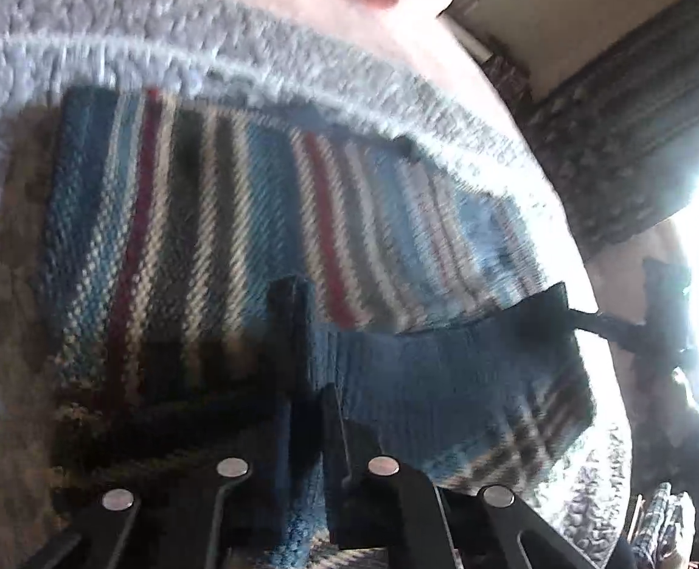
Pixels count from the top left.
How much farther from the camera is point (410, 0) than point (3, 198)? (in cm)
45.5cm
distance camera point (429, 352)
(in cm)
25.7cm
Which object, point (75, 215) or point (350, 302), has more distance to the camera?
point (350, 302)
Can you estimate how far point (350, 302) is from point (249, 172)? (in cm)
10.2cm
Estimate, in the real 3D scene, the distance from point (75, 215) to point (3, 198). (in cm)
5.4cm
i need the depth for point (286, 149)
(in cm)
24.7cm
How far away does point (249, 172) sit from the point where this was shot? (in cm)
21.8cm
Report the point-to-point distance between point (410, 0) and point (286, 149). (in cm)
60.4cm
